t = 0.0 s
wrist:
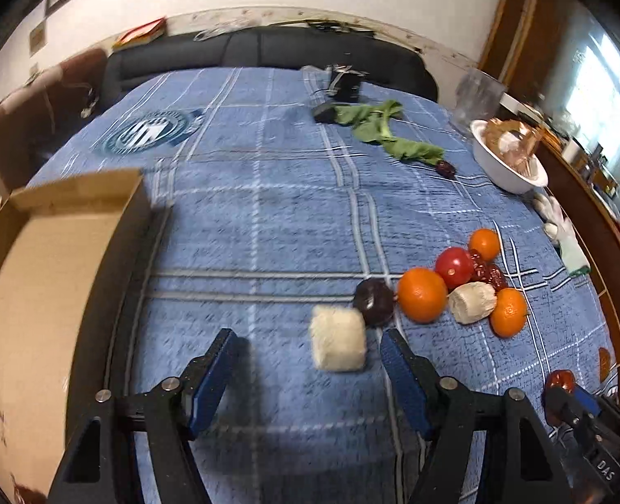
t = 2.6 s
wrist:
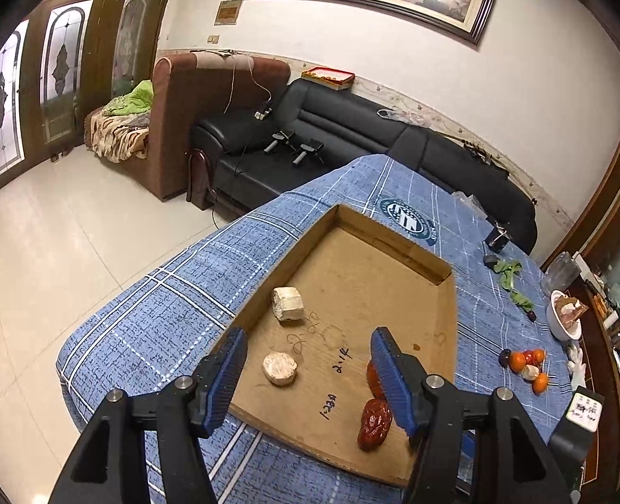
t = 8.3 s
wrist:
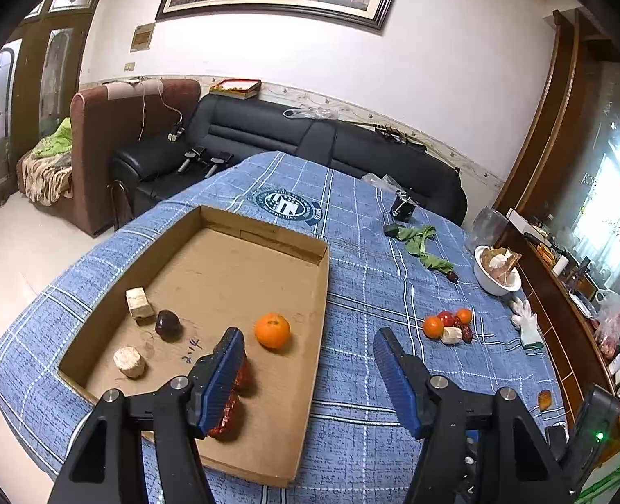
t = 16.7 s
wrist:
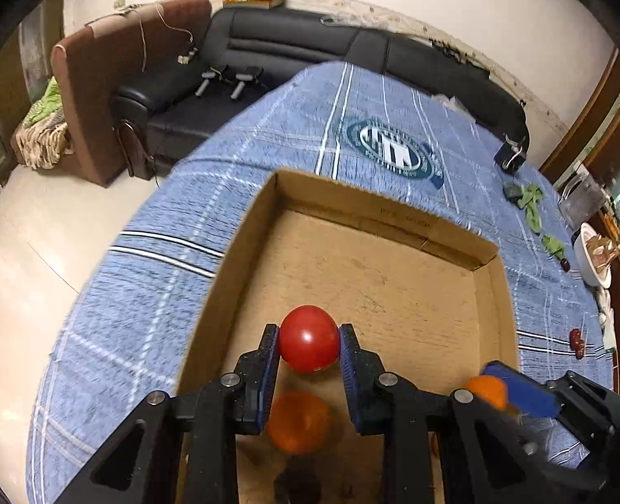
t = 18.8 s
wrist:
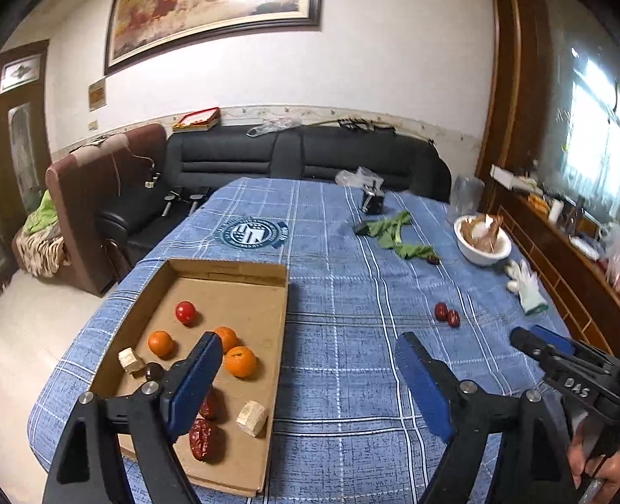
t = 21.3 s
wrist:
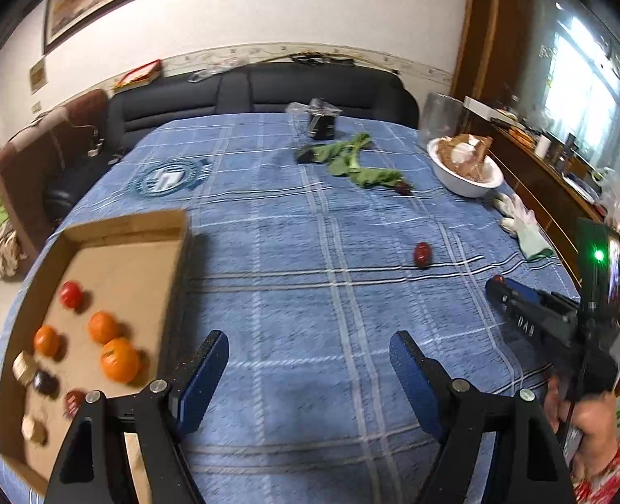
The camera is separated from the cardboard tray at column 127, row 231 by 23.7 cm.
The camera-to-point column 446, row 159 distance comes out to 36.4 cm.
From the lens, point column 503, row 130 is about 66.9 cm away.
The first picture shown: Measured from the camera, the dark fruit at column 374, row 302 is 13.0 cm away.
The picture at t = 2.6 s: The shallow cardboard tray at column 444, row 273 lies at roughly 34.2 cm from the camera.
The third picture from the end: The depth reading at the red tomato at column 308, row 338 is 10.5 cm.
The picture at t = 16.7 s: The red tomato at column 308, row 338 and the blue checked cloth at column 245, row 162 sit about 16.5 cm from each other.
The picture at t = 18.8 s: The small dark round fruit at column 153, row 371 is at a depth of 22.1 cm.
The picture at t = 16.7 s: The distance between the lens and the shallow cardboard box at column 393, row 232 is 19.3 cm.
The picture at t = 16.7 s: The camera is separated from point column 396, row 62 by 87.7 cm.
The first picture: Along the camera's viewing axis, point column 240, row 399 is 10.4 cm out.
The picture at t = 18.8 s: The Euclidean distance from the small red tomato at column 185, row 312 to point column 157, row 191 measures 140.4 cm.
